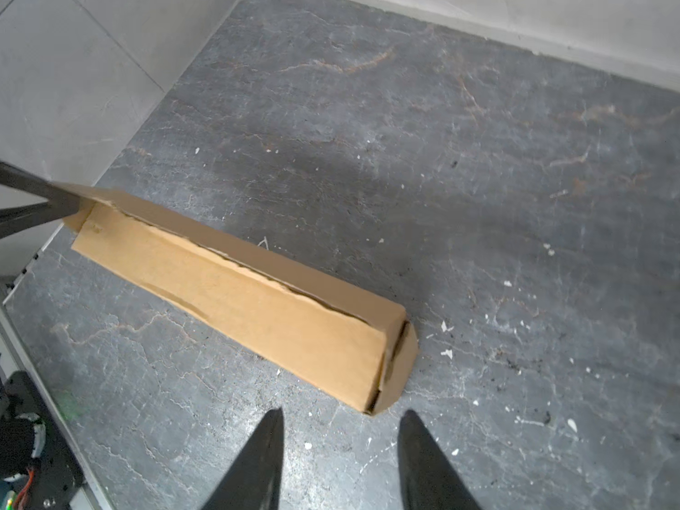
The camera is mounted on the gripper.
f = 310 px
Input: lateral offset of the cardboard at (276, 322) from the end effector's fingertips. (in m) Round it.
Output: left 0.04 meters
Input: Project the fingertip-to-cardboard at (276, 322) vector onto the approach axis: how long is it in m? Round it.
Output: 0.08 meters
